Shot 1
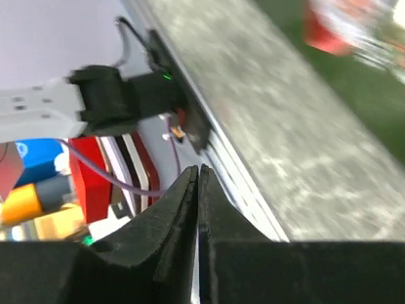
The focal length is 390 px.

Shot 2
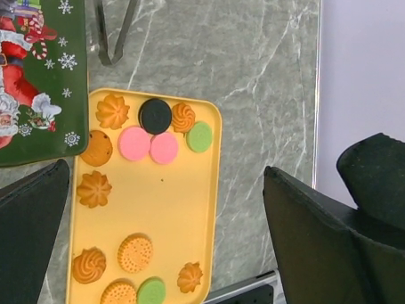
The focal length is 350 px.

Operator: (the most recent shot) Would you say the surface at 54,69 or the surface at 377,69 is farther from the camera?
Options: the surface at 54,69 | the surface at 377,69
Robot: the surface at 377,69
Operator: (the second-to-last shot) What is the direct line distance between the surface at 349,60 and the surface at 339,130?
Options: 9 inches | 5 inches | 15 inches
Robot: 5 inches
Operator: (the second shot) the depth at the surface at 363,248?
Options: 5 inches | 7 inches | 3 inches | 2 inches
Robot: 3 inches
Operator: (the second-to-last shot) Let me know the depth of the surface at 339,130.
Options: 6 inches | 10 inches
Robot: 10 inches
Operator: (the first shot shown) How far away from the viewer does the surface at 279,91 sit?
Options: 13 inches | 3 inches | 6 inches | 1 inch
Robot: 13 inches
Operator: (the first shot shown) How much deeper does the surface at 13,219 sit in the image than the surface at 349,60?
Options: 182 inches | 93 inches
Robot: 93 inches
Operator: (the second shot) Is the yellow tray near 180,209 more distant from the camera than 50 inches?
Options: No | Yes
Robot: No
